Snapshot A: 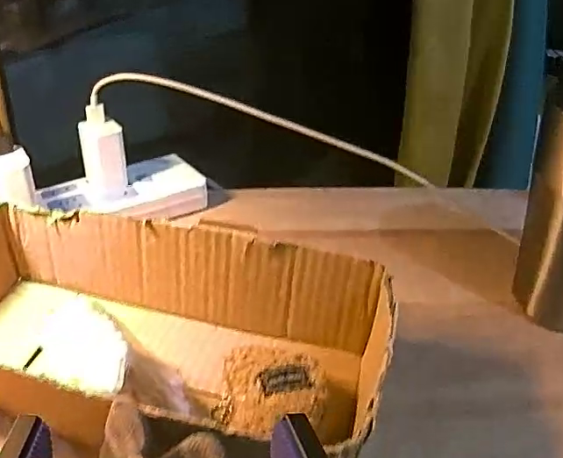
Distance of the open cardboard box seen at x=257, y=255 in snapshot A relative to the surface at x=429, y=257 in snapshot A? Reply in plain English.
The direct distance between the surface at x=429, y=257 in snapshot A and the open cardboard box seen at x=257, y=255 in snapshot A works out to 17 cm.

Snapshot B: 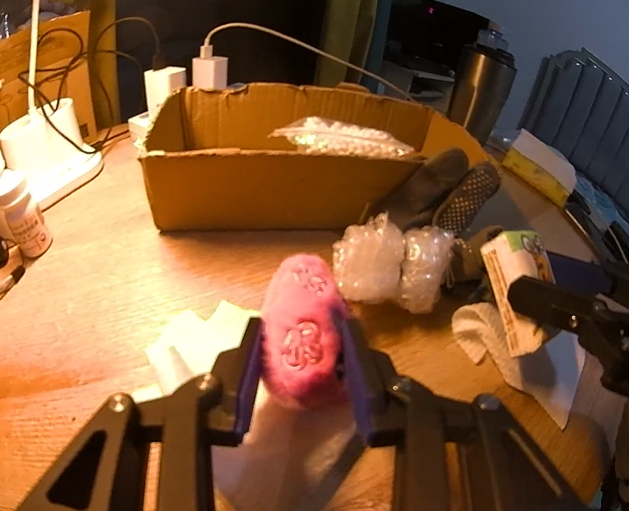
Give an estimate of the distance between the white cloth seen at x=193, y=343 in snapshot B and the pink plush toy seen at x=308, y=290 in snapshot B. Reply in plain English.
The pink plush toy seen at x=308, y=290 in snapshot B lies at a distance from the white cloth seen at x=193, y=343 in snapshot B of about 7 cm.

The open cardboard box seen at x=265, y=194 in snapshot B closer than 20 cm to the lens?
yes

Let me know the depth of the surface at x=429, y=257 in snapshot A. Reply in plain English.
The scene depth at the surface at x=429, y=257 in snapshot A is 42 cm.

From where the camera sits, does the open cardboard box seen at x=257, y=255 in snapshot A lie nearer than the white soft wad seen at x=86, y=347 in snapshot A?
no

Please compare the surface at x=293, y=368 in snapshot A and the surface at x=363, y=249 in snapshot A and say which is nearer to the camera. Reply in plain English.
Of the surface at x=293, y=368 in snapshot A and the surface at x=363, y=249 in snapshot A, the lower depth value goes to the surface at x=293, y=368 in snapshot A.

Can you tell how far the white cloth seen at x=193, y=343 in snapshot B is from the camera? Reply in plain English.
The white cloth seen at x=193, y=343 in snapshot B appears at a camera distance of 13 cm.

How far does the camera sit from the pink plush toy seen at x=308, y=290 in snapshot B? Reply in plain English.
Relative to the camera, the pink plush toy seen at x=308, y=290 in snapshot B sits at a depth of 12 cm.

